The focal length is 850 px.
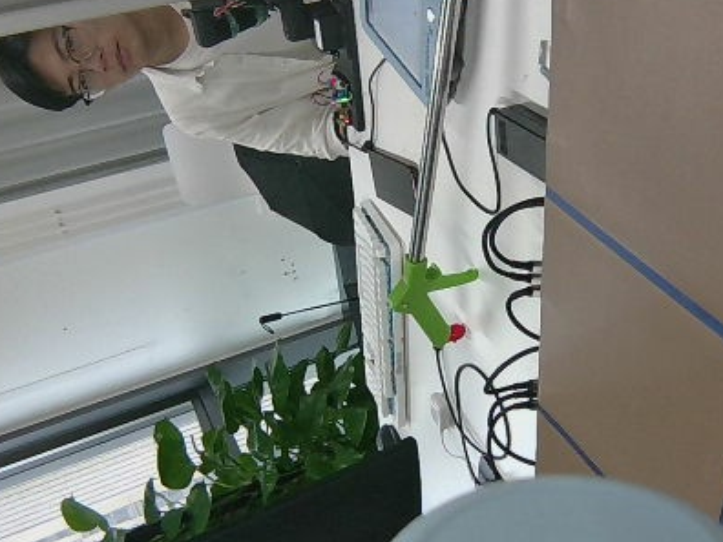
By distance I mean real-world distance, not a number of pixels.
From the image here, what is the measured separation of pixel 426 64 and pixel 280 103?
80.4 centimetres

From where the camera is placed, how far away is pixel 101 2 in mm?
445

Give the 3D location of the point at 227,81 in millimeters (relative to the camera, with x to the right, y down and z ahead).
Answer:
(-246, -351, 1606)

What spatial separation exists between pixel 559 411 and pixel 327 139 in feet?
3.436

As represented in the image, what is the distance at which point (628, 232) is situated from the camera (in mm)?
583

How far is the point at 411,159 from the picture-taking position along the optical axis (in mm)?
1126

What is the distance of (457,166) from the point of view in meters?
0.984

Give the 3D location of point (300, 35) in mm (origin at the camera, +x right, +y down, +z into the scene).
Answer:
(-84, -328, 1201)

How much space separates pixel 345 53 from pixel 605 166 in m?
0.687

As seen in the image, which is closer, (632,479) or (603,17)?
(603,17)

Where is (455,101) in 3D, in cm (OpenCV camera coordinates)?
(10.4, -18.9, 94.0)

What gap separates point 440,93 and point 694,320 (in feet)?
1.260

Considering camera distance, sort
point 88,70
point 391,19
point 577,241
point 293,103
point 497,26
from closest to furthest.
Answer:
point 577,241, point 497,26, point 391,19, point 88,70, point 293,103

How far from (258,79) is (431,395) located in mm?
689

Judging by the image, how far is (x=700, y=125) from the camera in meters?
0.482

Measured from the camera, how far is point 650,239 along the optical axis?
1.840ft

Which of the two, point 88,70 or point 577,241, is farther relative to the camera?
point 88,70

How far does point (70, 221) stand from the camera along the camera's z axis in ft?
11.741

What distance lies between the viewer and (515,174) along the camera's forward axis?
0.859 meters

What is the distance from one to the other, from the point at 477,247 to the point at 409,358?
438 mm

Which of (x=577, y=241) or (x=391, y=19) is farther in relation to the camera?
(x=391, y=19)

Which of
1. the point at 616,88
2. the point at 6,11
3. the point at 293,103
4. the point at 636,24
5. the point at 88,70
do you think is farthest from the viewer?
the point at 293,103

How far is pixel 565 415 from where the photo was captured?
30.16 inches
